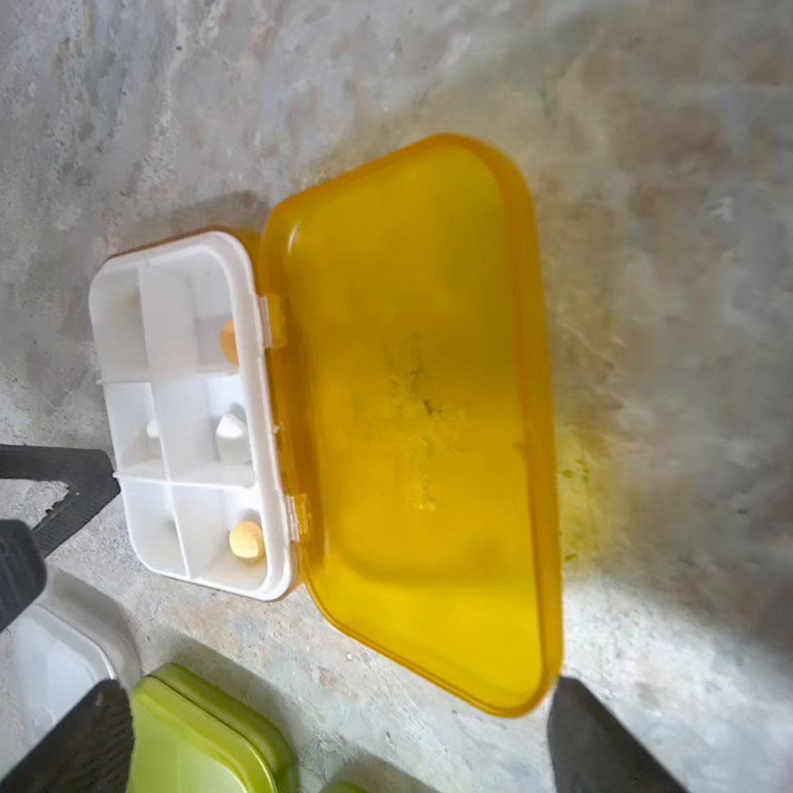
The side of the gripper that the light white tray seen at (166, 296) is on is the left.
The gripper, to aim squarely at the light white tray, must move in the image up.
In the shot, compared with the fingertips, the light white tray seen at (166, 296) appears higher.
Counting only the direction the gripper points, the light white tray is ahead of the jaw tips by 10.1 cm.
